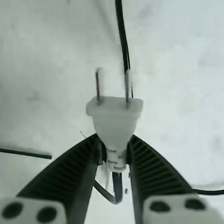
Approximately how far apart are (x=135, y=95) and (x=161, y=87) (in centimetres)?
2.3

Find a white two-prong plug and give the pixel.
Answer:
[114,111]

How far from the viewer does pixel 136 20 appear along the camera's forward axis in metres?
0.15

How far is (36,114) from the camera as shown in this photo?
0.658 ft

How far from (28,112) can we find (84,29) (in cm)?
9.4

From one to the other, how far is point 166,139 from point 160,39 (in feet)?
0.31

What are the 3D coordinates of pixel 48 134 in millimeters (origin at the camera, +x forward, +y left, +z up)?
(211, 63, -22)

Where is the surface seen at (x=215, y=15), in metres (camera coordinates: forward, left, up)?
(0.150, -0.074, 0.069)

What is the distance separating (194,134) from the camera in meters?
0.20

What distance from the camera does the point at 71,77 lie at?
18.0 cm

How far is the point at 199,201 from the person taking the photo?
0.08 metres

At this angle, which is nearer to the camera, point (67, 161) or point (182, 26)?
point (67, 161)

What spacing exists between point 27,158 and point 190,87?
17.8cm

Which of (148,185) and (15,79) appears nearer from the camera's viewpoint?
(148,185)

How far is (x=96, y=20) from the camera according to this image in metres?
0.16

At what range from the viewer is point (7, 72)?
0.18 m

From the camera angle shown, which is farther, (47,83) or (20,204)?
(47,83)

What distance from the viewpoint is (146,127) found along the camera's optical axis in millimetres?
200
